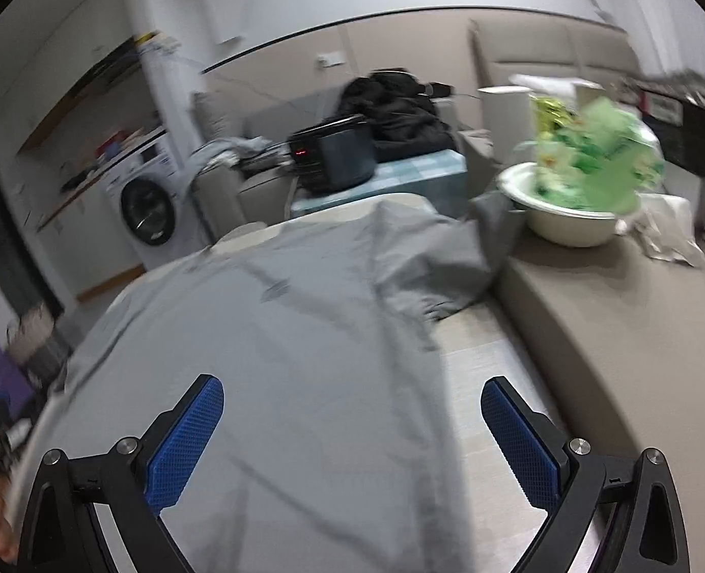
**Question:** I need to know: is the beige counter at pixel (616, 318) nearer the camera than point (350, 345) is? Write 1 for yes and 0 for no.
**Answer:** 1

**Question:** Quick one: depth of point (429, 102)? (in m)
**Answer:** Estimated at 1.135 metres.

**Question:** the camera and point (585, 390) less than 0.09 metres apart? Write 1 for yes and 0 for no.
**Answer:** 0

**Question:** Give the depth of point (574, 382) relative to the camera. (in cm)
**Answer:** That's 14.0 centimetres.

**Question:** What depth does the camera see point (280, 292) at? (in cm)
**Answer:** 32.5 centimetres or so.

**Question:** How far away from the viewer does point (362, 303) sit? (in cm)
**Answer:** Its depth is about 27.6 centimetres.

